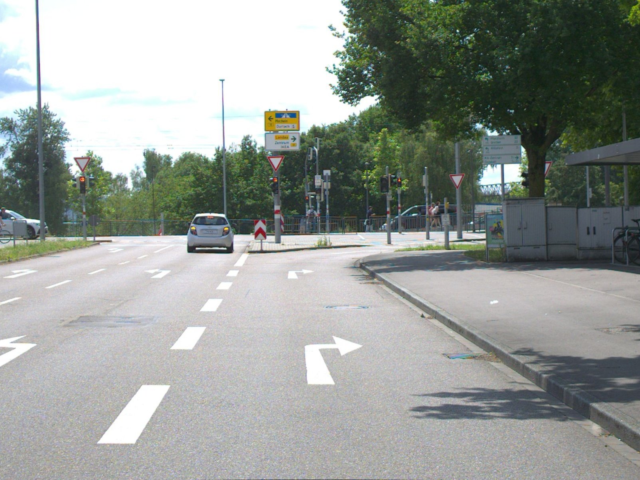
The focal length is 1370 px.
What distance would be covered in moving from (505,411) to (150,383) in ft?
11.1

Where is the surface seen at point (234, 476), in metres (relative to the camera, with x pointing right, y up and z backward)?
(-0.50, -1.37, -8.01)

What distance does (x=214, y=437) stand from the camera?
9375 mm

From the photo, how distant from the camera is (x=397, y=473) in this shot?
8.13 meters

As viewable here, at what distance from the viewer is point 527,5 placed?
34243 millimetres

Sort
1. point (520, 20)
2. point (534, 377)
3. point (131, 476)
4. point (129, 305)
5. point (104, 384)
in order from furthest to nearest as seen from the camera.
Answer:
point (520, 20) > point (129, 305) > point (534, 377) > point (104, 384) > point (131, 476)

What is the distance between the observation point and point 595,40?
1323 inches

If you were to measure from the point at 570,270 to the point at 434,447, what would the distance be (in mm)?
21200

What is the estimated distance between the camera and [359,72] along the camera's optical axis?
41.4 metres

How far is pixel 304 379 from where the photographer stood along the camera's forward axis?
12605 millimetres

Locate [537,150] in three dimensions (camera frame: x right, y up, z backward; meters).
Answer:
(6.25, 2.56, -39.54)

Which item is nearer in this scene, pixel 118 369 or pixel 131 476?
pixel 131 476

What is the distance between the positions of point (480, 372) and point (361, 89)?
28770mm

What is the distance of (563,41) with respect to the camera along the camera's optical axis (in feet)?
112

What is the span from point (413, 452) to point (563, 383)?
3.20 m

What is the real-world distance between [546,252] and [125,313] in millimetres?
16540

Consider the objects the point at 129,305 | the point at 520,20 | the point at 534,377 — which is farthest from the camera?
the point at 520,20

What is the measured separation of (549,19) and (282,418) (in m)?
25.2

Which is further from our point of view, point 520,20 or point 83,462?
point 520,20

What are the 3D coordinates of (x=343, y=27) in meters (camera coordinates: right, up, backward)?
(0.69, 6.35, -41.27)

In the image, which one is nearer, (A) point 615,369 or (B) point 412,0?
(A) point 615,369

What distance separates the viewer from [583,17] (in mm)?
33087

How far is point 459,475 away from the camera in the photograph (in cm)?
801
